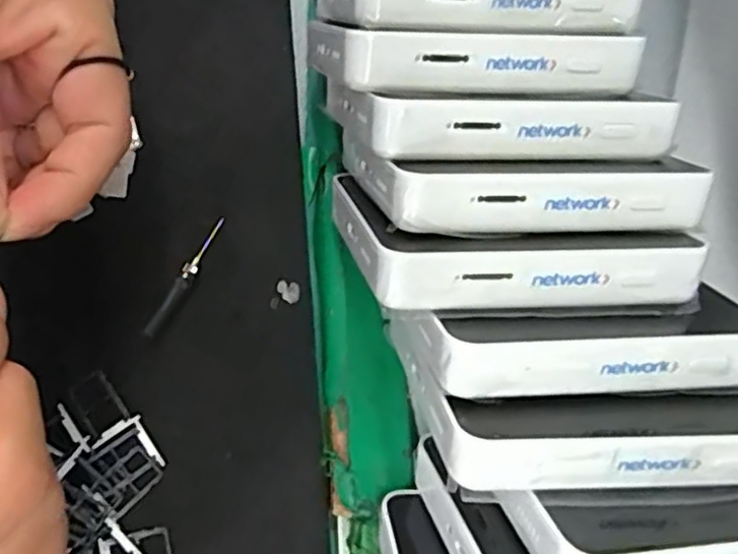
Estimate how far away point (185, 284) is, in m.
0.251
